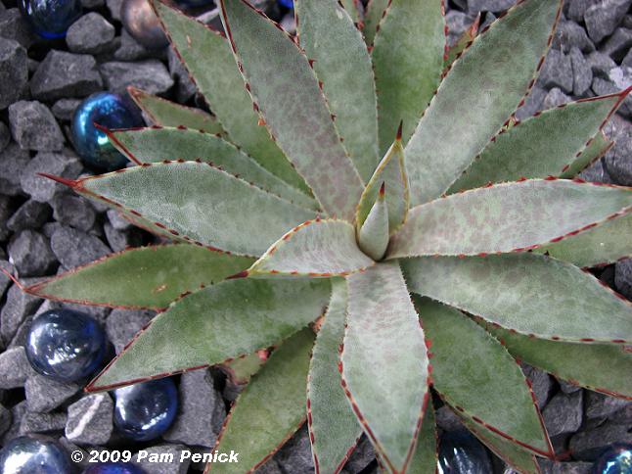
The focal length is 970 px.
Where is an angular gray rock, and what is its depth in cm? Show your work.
Pixel: (198, 411)
Opposite edges: (193, 445), (203, 370)
Apparent size = sqrt((203 - 193)^2 + (445 - 370)^2) = 76 px
Actual size ≈ 1.8 cm
Depth = focal length * actual size / apparent size = 970 * 1.8 / 76 = 23.0 cm
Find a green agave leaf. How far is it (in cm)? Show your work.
Pixel: (200, 205)
Opposite edges: (76, 181), (313, 216)
Apparent size = sqrt((313 - 76)^2 + (216 - 181)^2) = 240 px
Actual size ≈ 4.7 cm
Depth = focal length * actual size / apparent size = 970 * 4.7 / 240 = 19.0 cm
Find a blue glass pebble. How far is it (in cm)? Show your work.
Pixel: (66, 345)
Opposite edges: (26, 340), (105, 350)
Apparent size = sqrt((105 - 26)^2 + (350 - 340)^2) = 80 px
Actual size ≈ 1.8 cm
Depth = focal length * actual size / apparent size = 970 * 1.8 / 80 = 21.8 cm
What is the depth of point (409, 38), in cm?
21.3
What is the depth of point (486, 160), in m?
0.210
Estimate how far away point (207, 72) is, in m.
0.217
